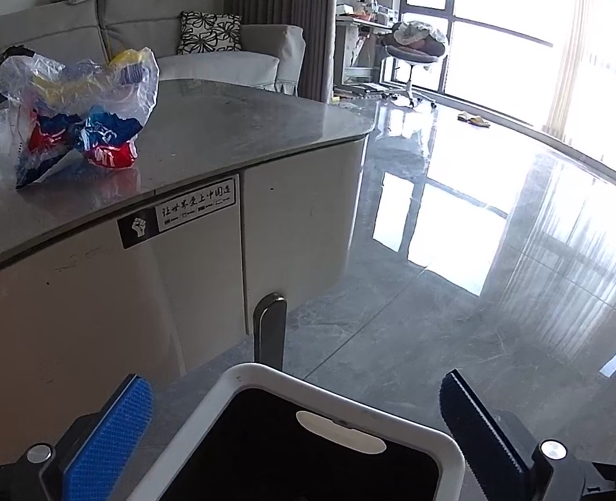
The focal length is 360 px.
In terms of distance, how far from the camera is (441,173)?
1.570 m

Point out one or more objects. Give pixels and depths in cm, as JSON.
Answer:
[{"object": "metal handle", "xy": [269, 328], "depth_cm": 47.2}, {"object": "grey sofa", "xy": [76, 36], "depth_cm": 140.4}]

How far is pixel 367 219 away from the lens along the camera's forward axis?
1.131 m

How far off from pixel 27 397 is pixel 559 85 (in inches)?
147.98

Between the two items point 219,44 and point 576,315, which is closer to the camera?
point 576,315

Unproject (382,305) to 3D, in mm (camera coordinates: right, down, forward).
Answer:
(168, 123, 790)

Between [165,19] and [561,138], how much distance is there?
132.43 inches

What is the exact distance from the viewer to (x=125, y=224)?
262 mm

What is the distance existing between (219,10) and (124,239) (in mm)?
2629

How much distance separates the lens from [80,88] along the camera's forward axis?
0.237 m

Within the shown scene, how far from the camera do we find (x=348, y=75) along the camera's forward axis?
3.233 metres

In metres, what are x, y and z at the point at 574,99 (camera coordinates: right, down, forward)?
(2.428, -1.438, 2.374)

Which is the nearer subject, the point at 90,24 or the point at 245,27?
the point at 90,24

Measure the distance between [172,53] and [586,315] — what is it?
7.685ft

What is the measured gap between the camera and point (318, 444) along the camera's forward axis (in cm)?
27.9

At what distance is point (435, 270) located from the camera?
0.924 metres

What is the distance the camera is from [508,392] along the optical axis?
23.17 inches

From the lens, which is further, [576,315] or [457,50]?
[457,50]
